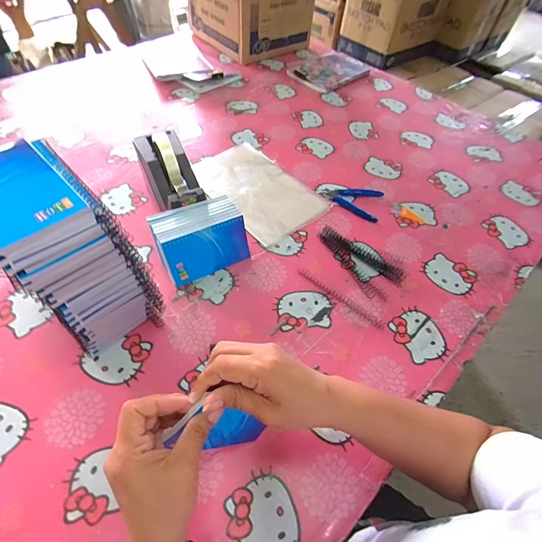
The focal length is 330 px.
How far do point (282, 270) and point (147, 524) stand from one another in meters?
0.39

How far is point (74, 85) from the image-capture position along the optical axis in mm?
887

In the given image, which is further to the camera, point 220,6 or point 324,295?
point 220,6

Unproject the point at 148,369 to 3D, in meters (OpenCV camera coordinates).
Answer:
(-0.163, 0.132, 0.446)

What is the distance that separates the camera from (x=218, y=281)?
0.54 m

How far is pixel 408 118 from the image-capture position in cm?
87.2

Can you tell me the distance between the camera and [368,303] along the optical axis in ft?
1.73

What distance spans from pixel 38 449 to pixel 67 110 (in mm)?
765

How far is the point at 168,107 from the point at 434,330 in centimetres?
78.4

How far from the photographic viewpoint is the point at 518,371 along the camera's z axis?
143.4cm

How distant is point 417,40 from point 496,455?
2.15 meters

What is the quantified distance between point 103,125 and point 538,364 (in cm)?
181.9

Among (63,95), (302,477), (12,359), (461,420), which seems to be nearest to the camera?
(461,420)

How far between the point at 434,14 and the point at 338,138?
1548mm

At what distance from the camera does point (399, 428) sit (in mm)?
300

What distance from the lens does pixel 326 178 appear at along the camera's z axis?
0.71 meters

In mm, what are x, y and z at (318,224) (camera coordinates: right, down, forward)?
(89, -86, 624)

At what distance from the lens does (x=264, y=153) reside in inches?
29.82

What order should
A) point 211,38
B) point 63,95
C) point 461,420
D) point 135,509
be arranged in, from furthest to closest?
1. point 211,38
2. point 63,95
3. point 461,420
4. point 135,509

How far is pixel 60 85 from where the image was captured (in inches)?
34.92

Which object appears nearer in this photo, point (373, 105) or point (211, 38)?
point (373, 105)

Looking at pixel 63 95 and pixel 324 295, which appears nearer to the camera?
pixel 324 295

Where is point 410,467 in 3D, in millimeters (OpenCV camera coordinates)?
(133, 186, 318)
